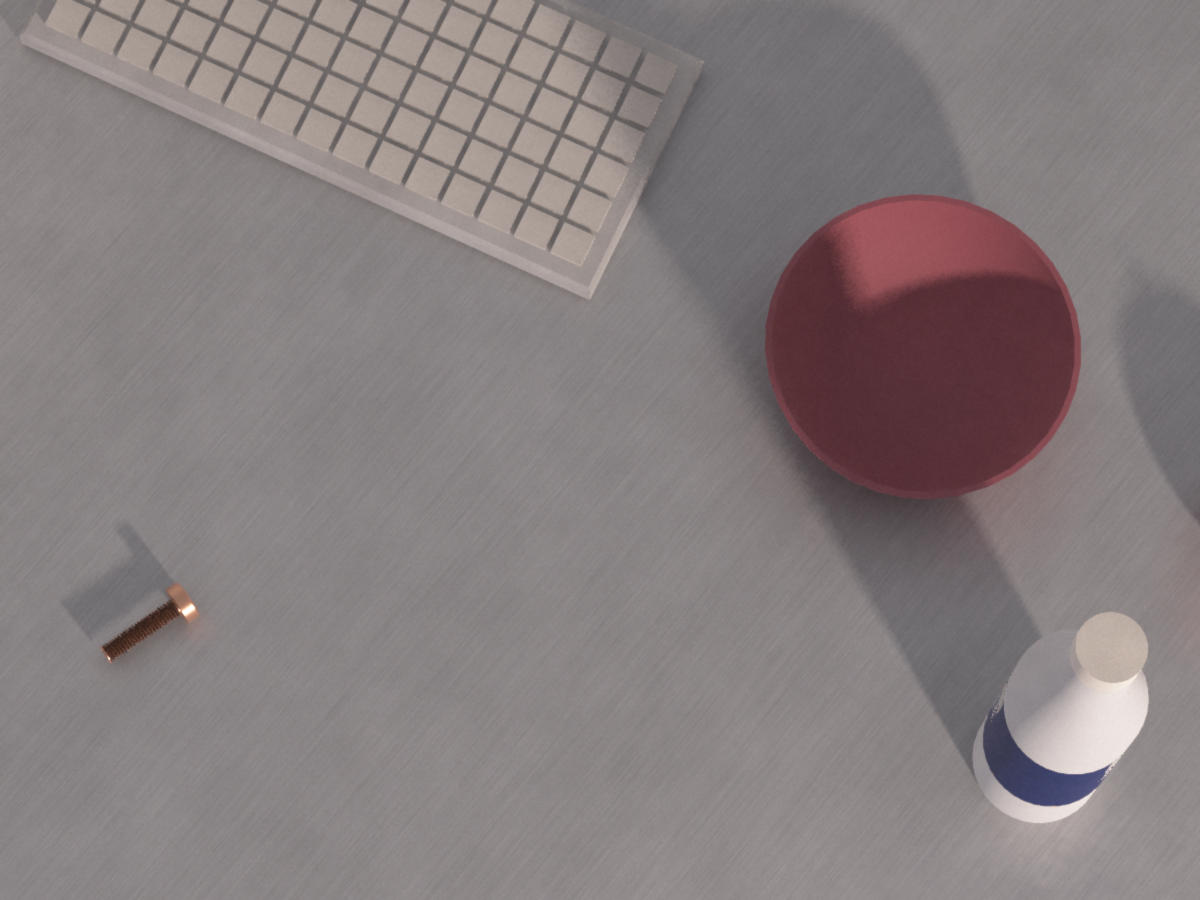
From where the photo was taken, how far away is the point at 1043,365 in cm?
203.6

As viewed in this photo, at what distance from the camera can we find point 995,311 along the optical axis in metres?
2.055

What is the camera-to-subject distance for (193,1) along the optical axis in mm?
2077

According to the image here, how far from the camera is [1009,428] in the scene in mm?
2035

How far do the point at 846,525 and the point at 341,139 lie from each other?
11.87 inches

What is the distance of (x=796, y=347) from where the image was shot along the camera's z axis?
80.23 inches

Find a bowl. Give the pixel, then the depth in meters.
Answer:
(923, 346), 2.057 meters

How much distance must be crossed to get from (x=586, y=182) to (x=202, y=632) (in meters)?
0.281

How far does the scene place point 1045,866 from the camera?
6.550ft

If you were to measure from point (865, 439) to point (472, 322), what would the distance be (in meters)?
0.194

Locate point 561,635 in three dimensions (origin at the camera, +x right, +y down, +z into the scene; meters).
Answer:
(-0.018, 0.086, 2.017)

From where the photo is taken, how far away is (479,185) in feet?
6.749

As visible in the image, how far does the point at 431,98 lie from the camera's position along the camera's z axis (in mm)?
2068

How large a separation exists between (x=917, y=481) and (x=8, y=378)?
429 mm

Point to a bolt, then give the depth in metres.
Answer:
(152,622), 1.998 metres

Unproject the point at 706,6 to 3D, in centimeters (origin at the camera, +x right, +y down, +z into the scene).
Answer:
(5.2, -21.5, 210.4)
